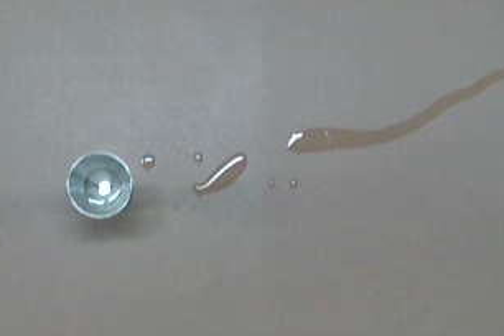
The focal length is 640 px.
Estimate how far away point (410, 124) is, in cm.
58.1
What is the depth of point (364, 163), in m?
0.582
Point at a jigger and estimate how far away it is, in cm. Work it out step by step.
Position in the image: (99, 183)
Edges: (96, 154), (103, 220)
Span in the image = sqrt((103 - 96)^2 + (220 - 154)^2) = 66 px
Actual span: about 6.1 cm
Depth = focal length * actual span / span in the image = 640 * 6.1 / 66 = 59.2 cm
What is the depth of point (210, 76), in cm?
57.1
